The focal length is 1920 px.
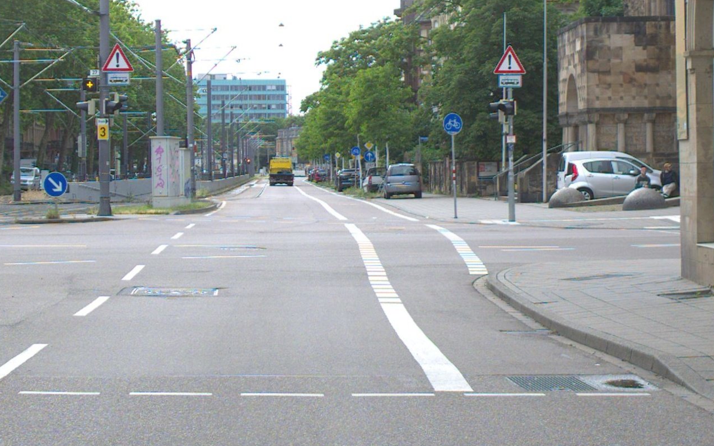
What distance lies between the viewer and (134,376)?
13.4m

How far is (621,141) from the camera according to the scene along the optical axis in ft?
238

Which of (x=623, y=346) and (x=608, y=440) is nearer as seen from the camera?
(x=608, y=440)

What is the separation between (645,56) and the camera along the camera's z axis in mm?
72093

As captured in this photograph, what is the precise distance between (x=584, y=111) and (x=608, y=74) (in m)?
5.22

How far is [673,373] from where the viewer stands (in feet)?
44.4

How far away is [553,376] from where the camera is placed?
44.7 feet

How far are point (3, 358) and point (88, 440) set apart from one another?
4.45 m

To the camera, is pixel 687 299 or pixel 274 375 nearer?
pixel 274 375

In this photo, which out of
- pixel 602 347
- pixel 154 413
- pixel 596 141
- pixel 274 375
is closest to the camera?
pixel 154 413

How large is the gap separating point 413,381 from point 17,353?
346 cm

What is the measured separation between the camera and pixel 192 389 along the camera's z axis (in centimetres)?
1273

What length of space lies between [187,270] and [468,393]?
14.4 metres

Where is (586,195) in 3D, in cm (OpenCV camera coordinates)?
(742, -90, 6243)

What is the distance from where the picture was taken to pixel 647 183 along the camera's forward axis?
64236 mm

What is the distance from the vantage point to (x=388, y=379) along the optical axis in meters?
13.4

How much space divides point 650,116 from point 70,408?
205 feet

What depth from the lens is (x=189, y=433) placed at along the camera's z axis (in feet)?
34.5

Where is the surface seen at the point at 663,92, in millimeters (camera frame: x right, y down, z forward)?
(11467, -4852, 72212)

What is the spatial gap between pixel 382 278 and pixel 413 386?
40.8 ft

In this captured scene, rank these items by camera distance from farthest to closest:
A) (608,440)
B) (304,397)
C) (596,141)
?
(596,141)
(304,397)
(608,440)

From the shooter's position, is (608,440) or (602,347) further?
(602,347)

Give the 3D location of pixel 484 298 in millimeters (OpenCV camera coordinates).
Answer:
(1476, 868, 22291)
